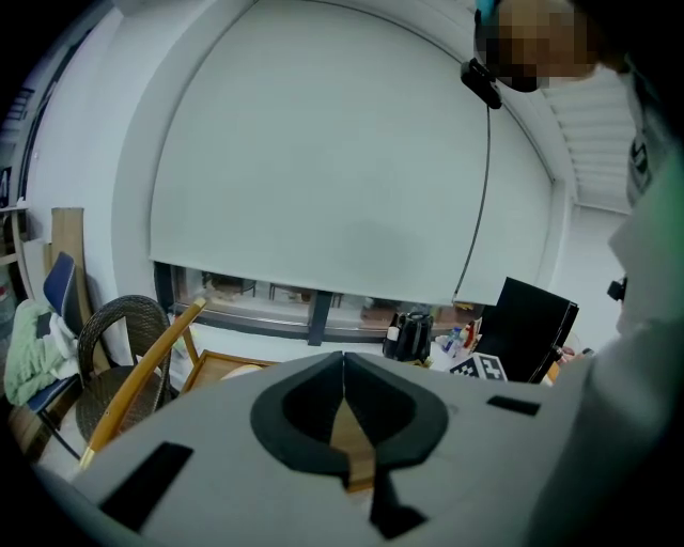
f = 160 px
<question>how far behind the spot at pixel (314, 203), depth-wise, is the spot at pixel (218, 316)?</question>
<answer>approx. 17.6 cm</answer>
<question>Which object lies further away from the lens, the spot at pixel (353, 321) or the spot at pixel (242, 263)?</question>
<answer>the spot at pixel (353, 321)</answer>
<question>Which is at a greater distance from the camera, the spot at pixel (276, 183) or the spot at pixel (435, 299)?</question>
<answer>the spot at pixel (435, 299)</answer>
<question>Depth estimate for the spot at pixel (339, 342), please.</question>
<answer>approx. 95.1 cm</answer>
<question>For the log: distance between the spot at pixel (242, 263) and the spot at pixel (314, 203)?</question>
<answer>approx. 39.7 cm</answer>
